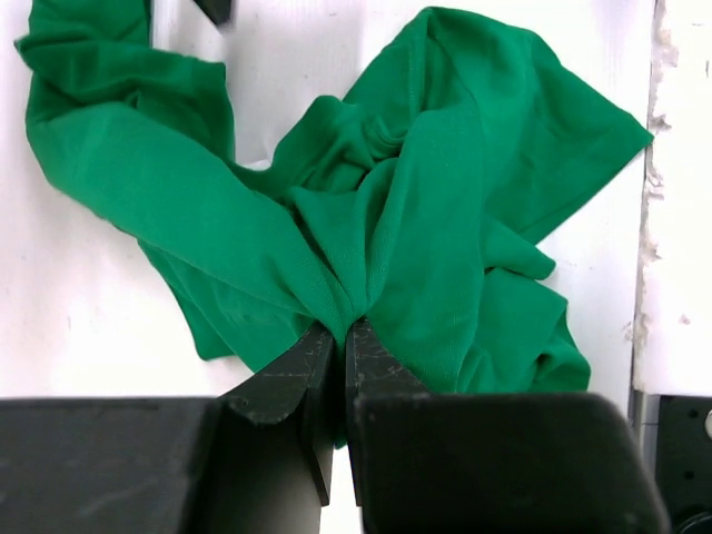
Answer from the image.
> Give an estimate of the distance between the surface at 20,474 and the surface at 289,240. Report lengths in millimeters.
137 millimeters.
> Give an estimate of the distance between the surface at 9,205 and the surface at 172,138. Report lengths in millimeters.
223 millimeters.
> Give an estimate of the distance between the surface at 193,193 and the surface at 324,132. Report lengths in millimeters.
101 millimeters.
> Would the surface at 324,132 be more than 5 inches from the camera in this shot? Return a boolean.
True
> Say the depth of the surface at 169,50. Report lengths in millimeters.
323 millimeters.
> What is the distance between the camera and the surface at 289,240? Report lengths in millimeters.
165 millimeters.
